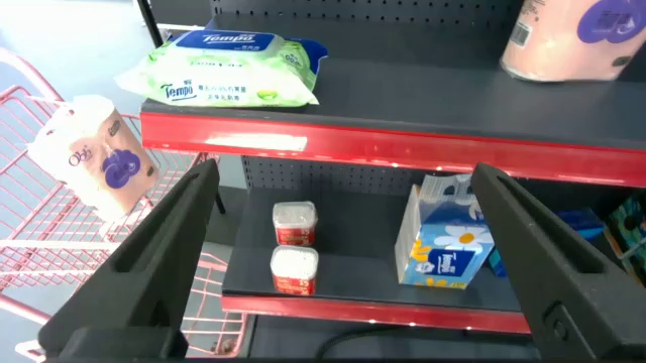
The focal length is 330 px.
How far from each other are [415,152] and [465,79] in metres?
0.157

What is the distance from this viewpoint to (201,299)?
1139 mm

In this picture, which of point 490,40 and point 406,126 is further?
point 490,40

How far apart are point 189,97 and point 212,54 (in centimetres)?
5.0

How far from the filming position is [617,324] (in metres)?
0.068

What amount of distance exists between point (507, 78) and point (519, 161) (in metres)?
0.150

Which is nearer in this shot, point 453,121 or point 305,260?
point 453,121

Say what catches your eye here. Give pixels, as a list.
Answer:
- red wire cart (40, 111)

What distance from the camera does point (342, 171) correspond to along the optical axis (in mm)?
813

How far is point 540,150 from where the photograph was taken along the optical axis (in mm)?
348

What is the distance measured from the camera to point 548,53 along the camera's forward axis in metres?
0.404

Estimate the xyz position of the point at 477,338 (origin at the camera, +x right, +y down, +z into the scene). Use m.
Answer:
(0.470, 0.457, 0.996)

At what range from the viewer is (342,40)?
50.7 cm

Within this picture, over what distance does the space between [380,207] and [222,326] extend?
1.994 ft

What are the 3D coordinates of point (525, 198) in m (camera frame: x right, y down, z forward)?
(0.066, 0.004, 0.108)

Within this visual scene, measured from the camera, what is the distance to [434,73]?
0.440 meters

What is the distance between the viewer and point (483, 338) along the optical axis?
996 millimetres

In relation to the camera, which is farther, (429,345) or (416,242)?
(429,345)
